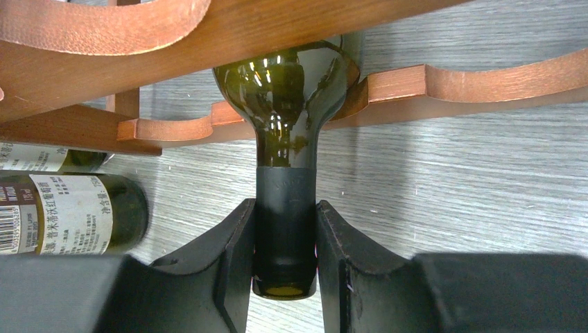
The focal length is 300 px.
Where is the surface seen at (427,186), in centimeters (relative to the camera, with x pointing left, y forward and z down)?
(-7.6, 16.6, 0.9)

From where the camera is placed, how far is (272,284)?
121 mm

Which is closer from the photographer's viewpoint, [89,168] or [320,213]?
[320,213]

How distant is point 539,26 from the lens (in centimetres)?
14.7

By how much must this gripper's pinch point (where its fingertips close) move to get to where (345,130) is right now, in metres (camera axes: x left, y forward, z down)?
(-0.038, 0.039, -0.043)

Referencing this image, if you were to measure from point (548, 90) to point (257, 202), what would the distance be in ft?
0.43

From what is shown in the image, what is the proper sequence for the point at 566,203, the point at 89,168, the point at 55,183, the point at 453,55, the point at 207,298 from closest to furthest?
the point at 207,298 < the point at 566,203 < the point at 453,55 < the point at 55,183 < the point at 89,168

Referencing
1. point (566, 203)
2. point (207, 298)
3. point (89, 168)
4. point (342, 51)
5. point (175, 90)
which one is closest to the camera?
point (207, 298)

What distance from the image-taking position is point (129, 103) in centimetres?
23.4

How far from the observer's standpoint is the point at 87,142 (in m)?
0.20

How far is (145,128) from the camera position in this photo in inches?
8.49

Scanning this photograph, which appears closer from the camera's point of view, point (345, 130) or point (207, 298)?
point (207, 298)

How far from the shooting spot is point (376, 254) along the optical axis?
7.9cm

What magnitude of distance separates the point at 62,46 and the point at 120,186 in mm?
194

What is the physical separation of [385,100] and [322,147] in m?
0.06

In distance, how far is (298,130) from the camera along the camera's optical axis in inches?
4.74

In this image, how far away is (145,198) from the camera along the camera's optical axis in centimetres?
26.7

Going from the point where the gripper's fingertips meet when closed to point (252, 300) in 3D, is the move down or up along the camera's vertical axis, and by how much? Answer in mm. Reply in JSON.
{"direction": "down", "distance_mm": 75}

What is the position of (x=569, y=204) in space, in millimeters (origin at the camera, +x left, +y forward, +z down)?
(-130, 138, 16)

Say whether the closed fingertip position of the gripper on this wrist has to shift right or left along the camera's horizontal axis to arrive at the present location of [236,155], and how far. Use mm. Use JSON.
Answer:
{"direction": "left", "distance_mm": 37}

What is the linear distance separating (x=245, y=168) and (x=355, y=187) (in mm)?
82

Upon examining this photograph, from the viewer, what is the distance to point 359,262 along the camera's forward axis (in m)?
0.07

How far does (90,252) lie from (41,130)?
0.311 feet

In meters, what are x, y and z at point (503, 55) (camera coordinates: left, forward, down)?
(-0.110, 0.153, -0.059)

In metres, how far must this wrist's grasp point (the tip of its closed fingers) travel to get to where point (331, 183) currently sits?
0.05

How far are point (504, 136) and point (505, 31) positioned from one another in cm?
5.4

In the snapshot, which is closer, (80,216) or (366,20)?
(366,20)
